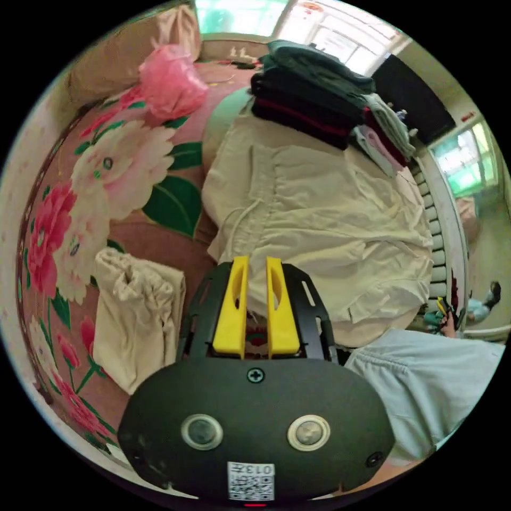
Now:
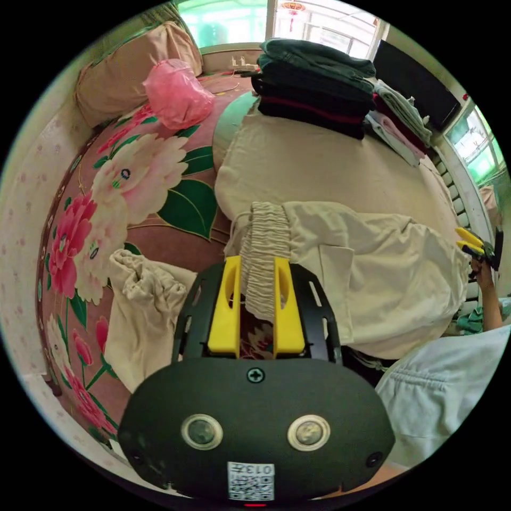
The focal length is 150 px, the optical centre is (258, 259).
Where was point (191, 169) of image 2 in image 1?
[177, 165]
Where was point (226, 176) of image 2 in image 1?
[214, 180]
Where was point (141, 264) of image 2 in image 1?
[130, 265]
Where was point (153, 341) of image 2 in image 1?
[142, 339]
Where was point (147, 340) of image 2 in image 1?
[137, 339]
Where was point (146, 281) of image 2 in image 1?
[138, 283]
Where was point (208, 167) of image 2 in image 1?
[195, 164]
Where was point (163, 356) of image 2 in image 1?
[152, 353]
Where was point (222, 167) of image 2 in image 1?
[211, 170]
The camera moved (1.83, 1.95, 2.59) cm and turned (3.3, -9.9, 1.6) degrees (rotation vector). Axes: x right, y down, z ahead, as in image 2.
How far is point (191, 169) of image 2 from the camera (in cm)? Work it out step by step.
Same point in image 1: (177, 165)
Lens distortion: too large to triangulate
Depth: about 35.4 cm
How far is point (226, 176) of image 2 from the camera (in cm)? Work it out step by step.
Same point in image 1: (214, 180)
Lens distortion: too large to triangulate
Depth: about 25.6 cm
